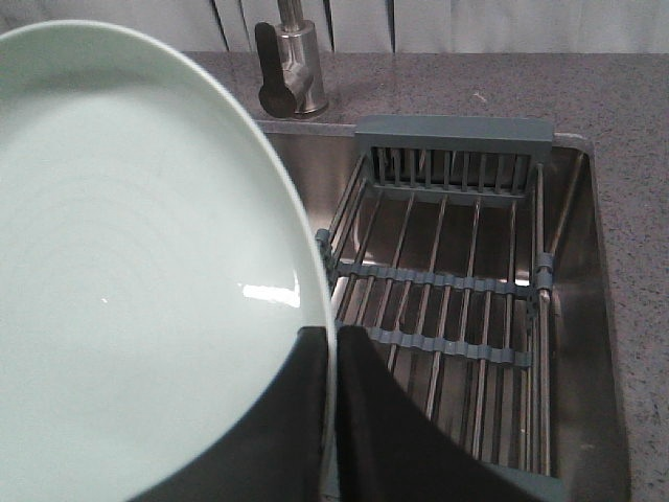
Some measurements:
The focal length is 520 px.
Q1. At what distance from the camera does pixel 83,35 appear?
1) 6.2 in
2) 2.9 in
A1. 1

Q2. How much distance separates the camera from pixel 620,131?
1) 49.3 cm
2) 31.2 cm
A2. 1

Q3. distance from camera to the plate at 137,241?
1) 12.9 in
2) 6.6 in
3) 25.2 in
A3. 2

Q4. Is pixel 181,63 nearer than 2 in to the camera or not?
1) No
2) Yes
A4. 1

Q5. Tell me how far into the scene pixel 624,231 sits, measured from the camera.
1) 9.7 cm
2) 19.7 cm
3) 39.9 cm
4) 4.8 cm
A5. 3

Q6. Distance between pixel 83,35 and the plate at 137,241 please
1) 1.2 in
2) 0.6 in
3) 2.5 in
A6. 3

